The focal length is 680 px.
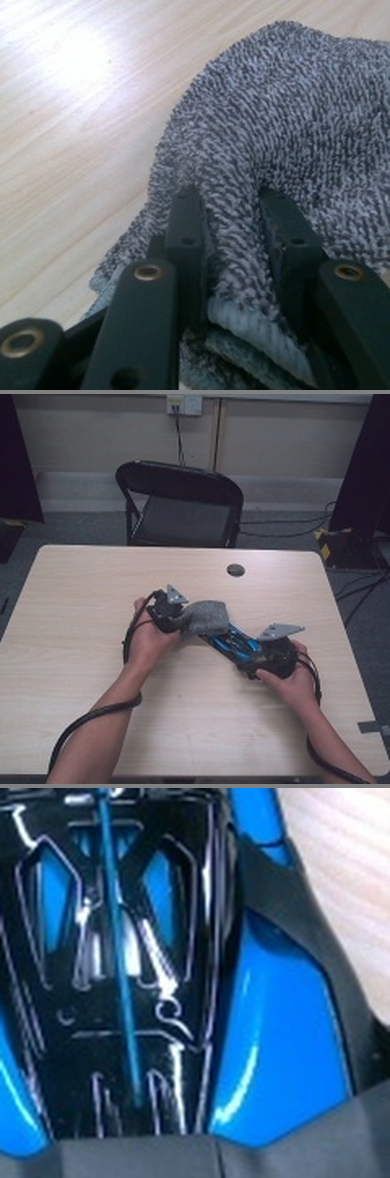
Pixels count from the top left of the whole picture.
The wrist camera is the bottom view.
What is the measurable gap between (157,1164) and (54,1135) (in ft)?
0.041

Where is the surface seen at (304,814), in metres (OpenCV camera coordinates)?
(0.022, -0.035, 0.151)

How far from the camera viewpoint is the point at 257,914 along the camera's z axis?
8.6 centimetres

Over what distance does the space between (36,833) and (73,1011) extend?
23 millimetres

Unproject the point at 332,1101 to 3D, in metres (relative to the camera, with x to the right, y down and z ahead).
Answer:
(0.014, 0.013, 0.076)

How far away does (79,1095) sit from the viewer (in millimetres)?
70

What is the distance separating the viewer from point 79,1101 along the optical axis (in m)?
0.070

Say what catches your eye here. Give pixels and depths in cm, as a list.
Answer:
- car [110,967]: 7.7 cm

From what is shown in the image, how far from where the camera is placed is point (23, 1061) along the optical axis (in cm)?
7.1

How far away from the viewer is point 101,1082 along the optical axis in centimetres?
7.1

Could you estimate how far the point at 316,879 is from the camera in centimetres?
14.1

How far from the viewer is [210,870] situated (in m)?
0.085

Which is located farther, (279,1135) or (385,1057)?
(385,1057)

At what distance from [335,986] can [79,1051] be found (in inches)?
1.20

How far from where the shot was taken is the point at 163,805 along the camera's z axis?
86 mm

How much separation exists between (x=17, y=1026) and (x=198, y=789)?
0.039m
